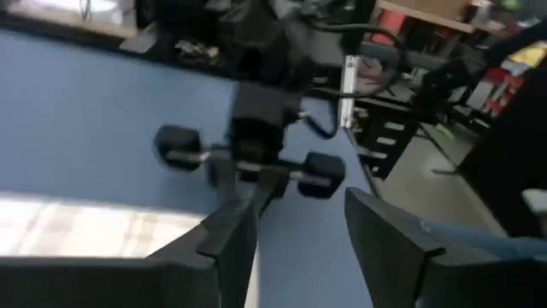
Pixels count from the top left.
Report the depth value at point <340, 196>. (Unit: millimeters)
374 mm
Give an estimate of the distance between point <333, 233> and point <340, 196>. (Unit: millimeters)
69 mm
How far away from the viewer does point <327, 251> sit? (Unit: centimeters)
29.4 cm
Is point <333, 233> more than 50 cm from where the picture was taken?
no
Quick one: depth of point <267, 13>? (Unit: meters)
0.253 m
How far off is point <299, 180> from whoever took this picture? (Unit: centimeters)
28.9 cm
